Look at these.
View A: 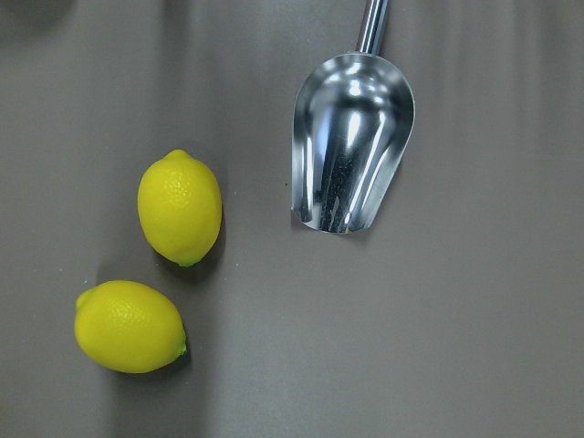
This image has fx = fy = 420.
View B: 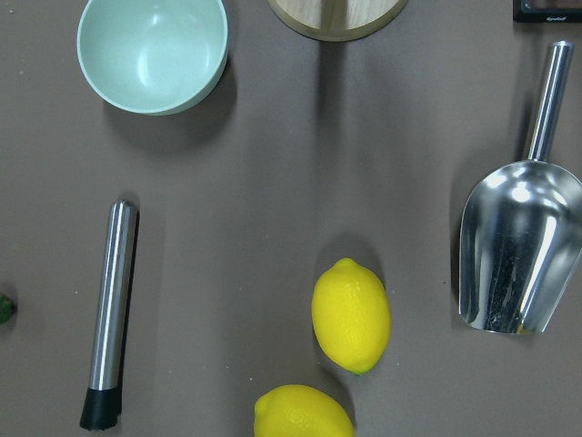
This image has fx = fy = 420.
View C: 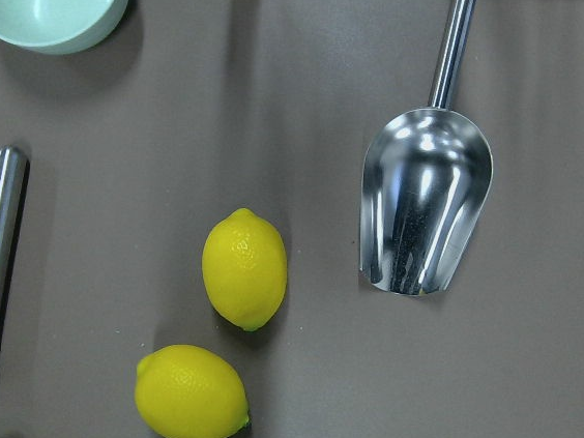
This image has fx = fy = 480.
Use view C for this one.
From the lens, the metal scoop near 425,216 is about 14.5 inches away.
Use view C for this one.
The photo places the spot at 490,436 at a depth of 14.7 inches.
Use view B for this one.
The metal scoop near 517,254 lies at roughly 13.5 inches from the camera.
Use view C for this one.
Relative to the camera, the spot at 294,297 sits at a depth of 15.7 inches.
